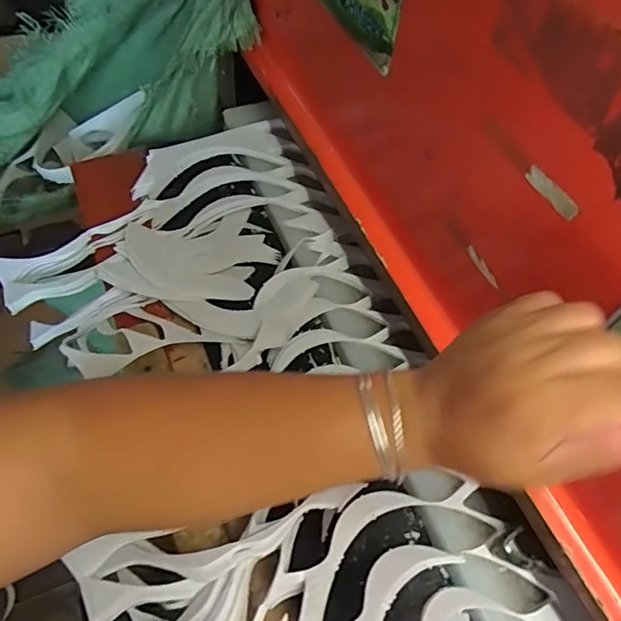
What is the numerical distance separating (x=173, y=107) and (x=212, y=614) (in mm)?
620

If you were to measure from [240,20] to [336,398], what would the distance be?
590 mm

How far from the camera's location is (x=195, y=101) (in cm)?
73.0

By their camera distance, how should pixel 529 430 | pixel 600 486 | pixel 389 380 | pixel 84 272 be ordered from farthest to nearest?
pixel 84 272, pixel 600 486, pixel 389 380, pixel 529 430

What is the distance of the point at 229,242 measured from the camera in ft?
2.10

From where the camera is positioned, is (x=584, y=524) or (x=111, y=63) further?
(x=111, y=63)

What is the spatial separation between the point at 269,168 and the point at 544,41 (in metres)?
0.45

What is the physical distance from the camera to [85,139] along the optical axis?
817 mm

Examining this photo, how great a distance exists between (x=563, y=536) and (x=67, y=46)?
0.78 metres

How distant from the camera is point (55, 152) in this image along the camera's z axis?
803 mm

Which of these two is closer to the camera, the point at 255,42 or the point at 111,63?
the point at 255,42

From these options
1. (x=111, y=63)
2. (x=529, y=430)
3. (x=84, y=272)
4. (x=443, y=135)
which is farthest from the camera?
(x=111, y=63)

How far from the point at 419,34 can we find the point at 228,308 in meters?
0.37

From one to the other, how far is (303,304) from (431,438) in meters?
0.32

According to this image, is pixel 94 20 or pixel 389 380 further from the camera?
pixel 94 20

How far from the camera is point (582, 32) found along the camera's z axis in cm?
26.3

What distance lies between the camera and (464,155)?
2.183ft

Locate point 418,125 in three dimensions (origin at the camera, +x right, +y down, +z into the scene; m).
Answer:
(0.137, -0.235, 0.661)

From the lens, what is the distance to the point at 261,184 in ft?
2.23

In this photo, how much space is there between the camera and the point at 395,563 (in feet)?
1.44

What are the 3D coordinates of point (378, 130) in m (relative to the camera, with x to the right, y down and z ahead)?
(0.089, -0.237, 0.682)

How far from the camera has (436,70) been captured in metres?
0.62

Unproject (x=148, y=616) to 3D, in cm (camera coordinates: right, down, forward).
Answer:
(-13.0, 24.5, 43.4)
